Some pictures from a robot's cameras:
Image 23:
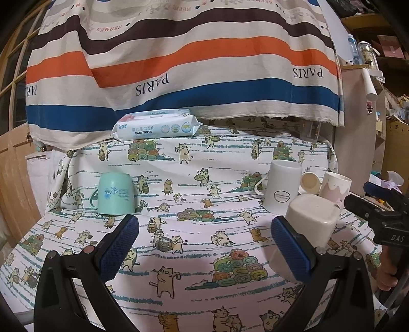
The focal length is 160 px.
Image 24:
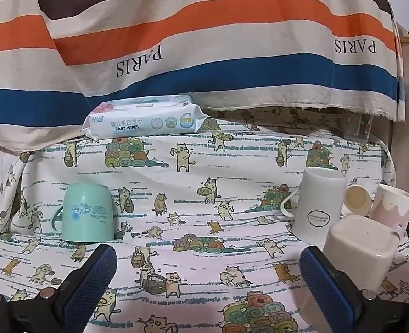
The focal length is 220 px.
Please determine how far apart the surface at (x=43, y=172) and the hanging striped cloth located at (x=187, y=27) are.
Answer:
~39.4 centimeters.
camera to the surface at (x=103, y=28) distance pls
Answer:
~32.5 centimeters.
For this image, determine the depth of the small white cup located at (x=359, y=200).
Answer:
~40.8 centimeters.
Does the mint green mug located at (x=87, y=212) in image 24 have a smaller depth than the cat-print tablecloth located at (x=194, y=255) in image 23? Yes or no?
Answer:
No.
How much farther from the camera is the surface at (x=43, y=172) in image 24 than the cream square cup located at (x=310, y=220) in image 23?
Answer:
19.9 centimeters.
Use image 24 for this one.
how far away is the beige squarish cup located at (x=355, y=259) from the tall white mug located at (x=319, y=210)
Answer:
~18.0 centimeters.
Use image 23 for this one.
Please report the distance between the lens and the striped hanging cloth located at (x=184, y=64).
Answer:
~36.3 centimeters.
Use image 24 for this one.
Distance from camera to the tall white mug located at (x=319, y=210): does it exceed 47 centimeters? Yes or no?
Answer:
No.
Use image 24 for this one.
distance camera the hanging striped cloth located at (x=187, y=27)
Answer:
~37.9 centimeters.
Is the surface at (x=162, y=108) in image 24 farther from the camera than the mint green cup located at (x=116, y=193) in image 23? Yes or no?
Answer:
Yes.
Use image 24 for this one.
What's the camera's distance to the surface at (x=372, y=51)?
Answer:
~33.9 centimeters.
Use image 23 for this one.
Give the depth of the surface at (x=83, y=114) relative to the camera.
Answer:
~28.3 centimeters.
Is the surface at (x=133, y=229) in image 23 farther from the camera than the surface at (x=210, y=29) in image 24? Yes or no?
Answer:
No.
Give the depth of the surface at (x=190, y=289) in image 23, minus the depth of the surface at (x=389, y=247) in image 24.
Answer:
3.9 centimeters.
